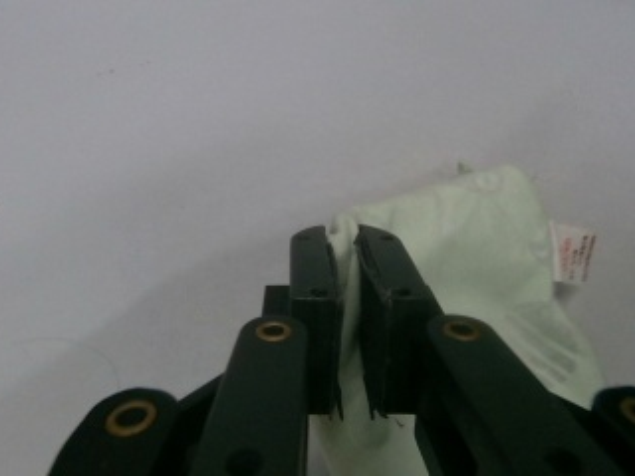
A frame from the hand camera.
[INFO] camera-to-point (80, 300) distance (inches): 5.5
[INFO] relative depth the small white label at (572, 254) wrt point (207, 272) (inches): 1.0
[INFO] point (356, 427) depth from viewpoint (inches): 3.8
[INFO] closer: point (122, 344) or point (397, 282): point (397, 282)
[INFO] point (439, 423) depth value (inches): 2.8
[INFO] point (149, 88) observed depth (inches): 7.9
[INFO] direct distance point (356, 427)–the small white label at (572, 254) (inches): 5.1
[INFO] est. distance point (397, 282) to point (207, 272) (inches): 3.4
